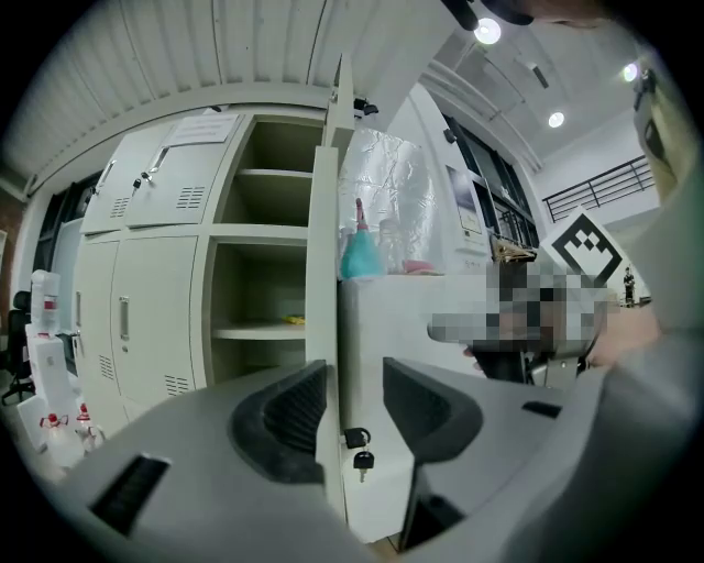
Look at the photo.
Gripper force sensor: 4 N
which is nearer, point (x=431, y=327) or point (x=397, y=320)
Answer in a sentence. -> Point (x=431, y=327) sits closer.
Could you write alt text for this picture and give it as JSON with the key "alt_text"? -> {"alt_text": "Fisheye view from a gripper facing pale metal lockers, with one open compartment showing its shelves."}
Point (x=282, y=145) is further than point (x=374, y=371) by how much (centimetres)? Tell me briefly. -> Something like 18.7 centimetres.
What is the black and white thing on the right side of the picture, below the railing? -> It is a square marker with a black and white pattern, tilted like a diamond.
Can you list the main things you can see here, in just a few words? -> Lockers, shelves, keys, gripper jaws, ceiling lights, railing
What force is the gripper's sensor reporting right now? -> The gripper's force sensor is reporting 4 N.
